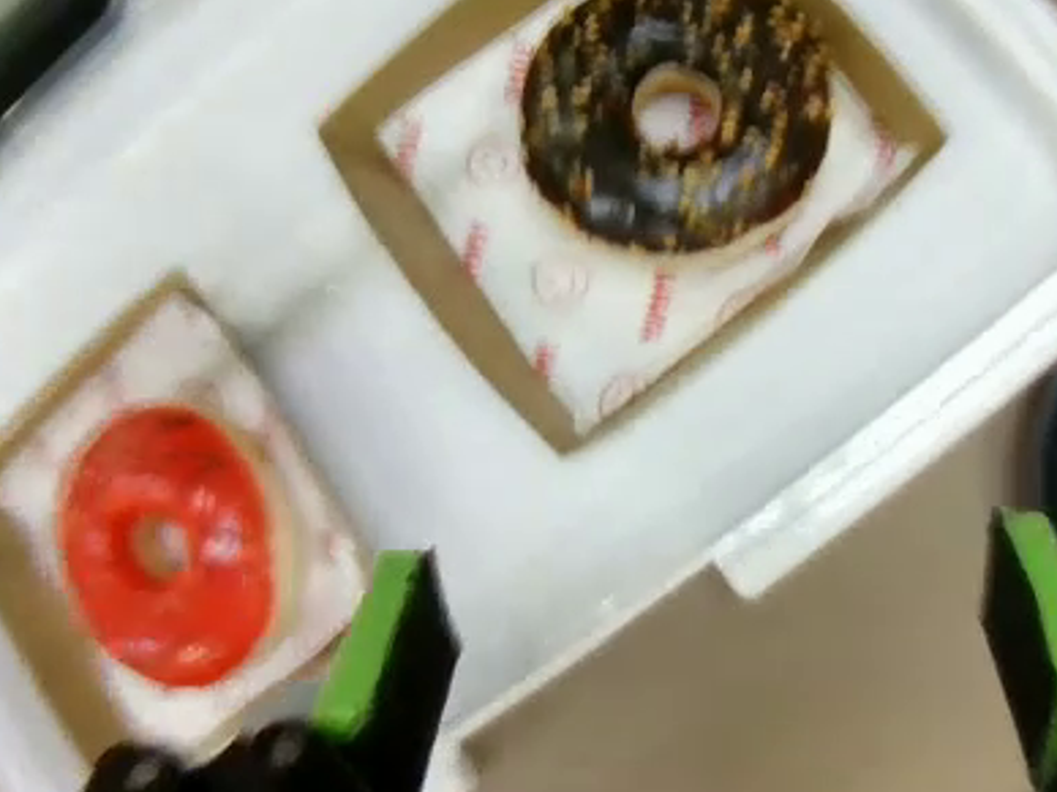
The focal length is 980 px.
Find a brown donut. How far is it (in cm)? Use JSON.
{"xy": [728, 39], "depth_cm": 27.8}
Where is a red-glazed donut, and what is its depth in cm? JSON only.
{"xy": [164, 510], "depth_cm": 27.9}
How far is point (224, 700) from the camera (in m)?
0.299
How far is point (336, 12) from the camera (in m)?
0.333
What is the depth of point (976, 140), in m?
0.292
